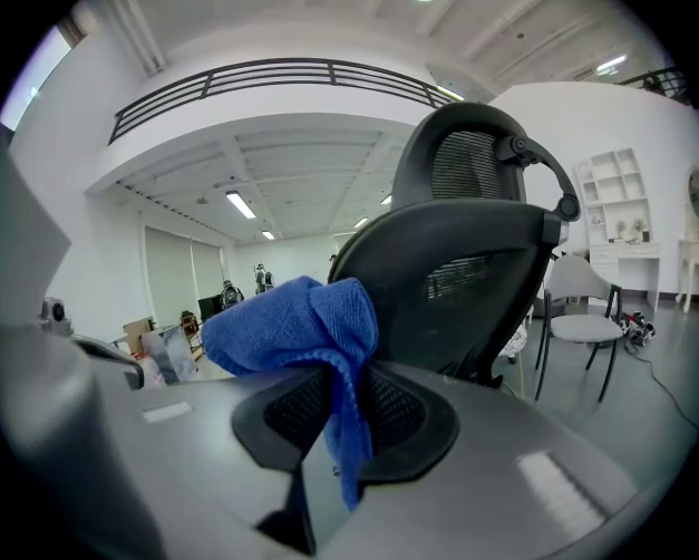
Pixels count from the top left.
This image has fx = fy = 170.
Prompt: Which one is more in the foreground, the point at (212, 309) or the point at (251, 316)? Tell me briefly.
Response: Looks like the point at (251, 316).

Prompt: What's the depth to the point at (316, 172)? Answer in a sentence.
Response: The point at (316, 172) sits about 8.4 feet away.

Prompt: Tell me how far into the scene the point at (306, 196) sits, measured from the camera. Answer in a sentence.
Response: I'd estimate 11.2 feet.

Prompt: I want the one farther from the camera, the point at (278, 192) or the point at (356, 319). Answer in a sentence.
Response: The point at (278, 192) is the more distant one.

